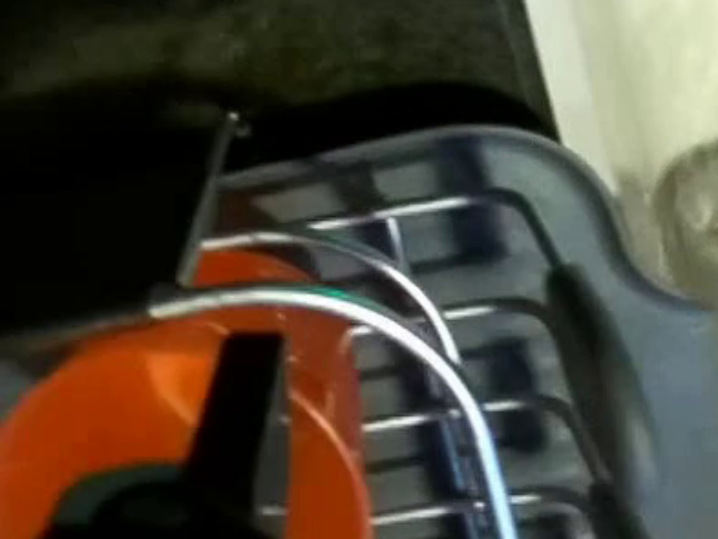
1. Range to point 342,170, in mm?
Depth: 345mm.
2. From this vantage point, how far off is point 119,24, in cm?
Point 119,24 sits about 35.8cm away.
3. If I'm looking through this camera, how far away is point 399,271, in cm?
Close to 35.3cm.
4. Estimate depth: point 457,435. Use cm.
Somewhere near 38.1cm.
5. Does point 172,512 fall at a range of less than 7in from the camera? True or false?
True
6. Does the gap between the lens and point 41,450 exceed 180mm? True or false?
True
